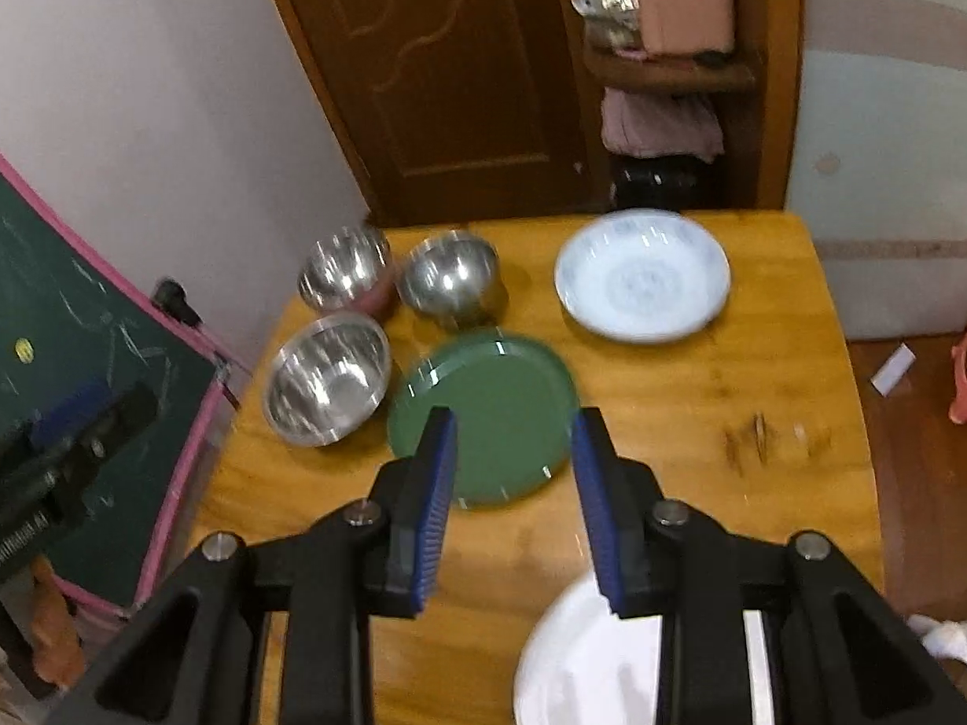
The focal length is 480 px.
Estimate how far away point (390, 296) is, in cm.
57.1
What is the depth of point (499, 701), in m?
0.261
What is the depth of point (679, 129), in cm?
100.8
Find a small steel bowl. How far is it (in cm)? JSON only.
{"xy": [330, 377], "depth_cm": 49.3}
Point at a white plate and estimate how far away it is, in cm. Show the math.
Location: (640, 277)
Endpoints: (555, 276), (729, 276)
Apparent size = 729 − 555 = 174 px
Actual size ≈ 18.0 cm
Depth = focal length × actual size ÷ apparent size = 480 × 18.0 ÷ 174 = 49.7 cm
